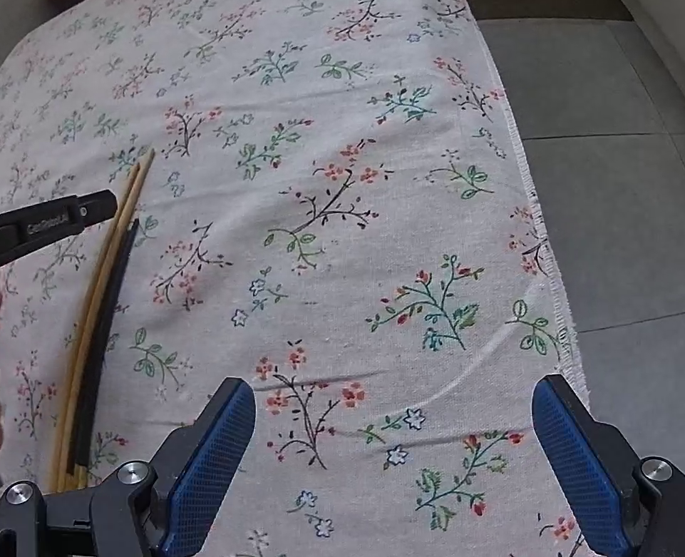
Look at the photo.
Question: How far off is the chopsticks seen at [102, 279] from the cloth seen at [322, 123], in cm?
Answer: Estimated: 17.3 centimetres.

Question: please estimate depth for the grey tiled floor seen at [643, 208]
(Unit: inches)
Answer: Roughly 20.0 inches.

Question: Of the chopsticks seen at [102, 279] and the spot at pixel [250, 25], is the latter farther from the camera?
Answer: Yes

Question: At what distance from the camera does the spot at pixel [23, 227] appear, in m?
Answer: Somewhere near 0.170 metres.

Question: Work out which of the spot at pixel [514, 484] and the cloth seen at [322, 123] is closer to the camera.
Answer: The spot at pixel [514, 484] sits closer.

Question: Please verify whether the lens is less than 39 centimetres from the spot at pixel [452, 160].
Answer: Yes

